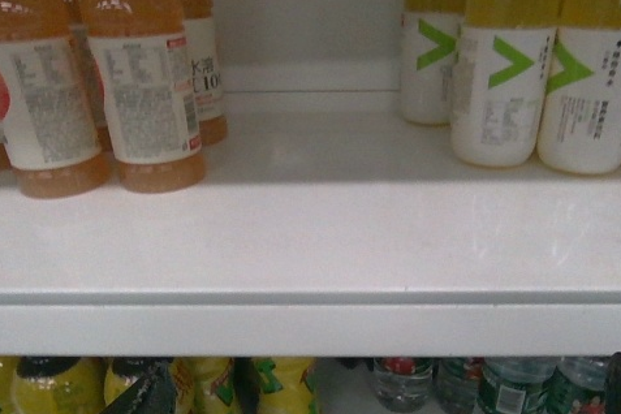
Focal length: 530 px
Query: Looking at the wrist feed, should the fingers be moved up or down to point at the yellow label located at <289, 404>?
Result: Down
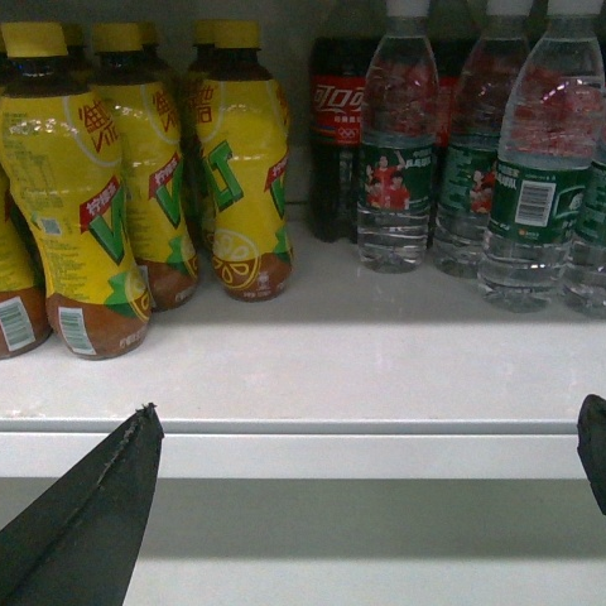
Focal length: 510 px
Query: Looking at the wrist feed, should the fingers be moved up or down to point at the yellow label located at <58, 145>?
Result: Up
